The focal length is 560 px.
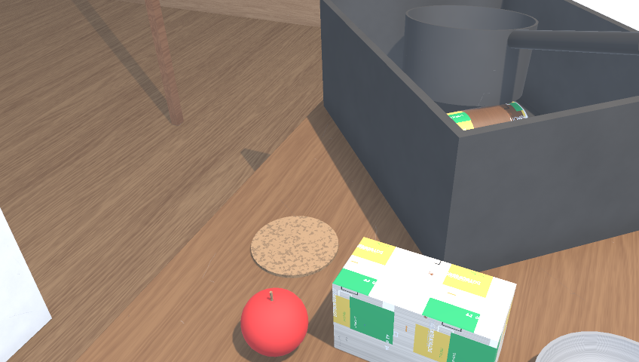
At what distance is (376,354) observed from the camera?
48.3 cm

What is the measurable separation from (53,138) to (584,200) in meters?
2.355

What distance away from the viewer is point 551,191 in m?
0.541

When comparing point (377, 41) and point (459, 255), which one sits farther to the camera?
point (377, 41)

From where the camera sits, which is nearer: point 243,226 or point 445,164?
point 445,164

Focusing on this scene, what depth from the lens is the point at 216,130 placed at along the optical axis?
2441mm

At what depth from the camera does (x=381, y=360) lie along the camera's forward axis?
0.484 meters

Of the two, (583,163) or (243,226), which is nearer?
(583,163)

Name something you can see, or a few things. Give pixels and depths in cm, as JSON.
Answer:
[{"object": "coaster", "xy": [295, 246], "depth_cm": 61.2}, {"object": "box", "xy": [417, 308], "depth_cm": 43.3}, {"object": "pot", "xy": [487, 53], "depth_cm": 67.9}]

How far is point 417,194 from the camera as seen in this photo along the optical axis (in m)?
0.582

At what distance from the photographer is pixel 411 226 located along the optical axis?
2.027 feet

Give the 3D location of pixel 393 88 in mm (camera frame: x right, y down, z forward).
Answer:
(77, -96, 586)

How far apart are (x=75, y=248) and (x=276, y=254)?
4.796ft

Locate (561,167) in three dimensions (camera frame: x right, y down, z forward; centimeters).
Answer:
(22.7, -1.2, 52.6)

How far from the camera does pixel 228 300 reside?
1.832 feet

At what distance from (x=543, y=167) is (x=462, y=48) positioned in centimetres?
22.1

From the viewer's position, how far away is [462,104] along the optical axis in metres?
0.711

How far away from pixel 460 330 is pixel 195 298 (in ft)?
0.886
